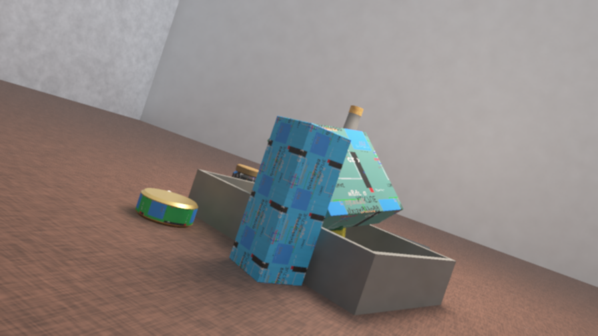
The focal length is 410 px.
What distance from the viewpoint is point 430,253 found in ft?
2.260

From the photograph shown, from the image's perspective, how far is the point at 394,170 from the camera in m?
2.912

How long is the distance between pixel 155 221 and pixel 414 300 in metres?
0.381

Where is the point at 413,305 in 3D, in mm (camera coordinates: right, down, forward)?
(163, 197, 592)

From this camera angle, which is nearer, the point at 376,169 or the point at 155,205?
the point at 155,205

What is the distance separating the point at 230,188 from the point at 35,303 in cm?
39.1

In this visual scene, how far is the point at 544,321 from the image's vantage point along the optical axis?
32.62 inches

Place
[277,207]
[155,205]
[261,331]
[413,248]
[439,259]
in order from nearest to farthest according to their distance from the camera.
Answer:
[261,331] → [277,207] → [155,205] → [439,259] → [413,248]

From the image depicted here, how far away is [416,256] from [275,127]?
262 millimetres

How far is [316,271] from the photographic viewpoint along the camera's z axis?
52.3cm

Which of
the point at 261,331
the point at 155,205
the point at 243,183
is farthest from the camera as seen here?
the point at 243,183

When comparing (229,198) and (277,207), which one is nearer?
(277,207)

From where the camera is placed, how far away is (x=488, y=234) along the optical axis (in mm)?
2628

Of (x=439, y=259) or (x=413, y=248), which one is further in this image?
(x=413, y=248)

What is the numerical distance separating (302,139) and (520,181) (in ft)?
8.283

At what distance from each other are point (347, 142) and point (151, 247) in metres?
0.261

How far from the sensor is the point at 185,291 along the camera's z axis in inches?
15.17

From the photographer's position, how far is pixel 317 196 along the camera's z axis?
1.645 ft

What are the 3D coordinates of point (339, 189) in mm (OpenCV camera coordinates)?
(59, 31, 607)

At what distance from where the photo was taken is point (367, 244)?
768mm

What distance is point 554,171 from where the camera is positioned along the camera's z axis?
8.276 feet

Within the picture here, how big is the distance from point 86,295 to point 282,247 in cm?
22.3

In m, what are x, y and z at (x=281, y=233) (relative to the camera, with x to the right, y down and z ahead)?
(-0.021, 0.076, 0.481)
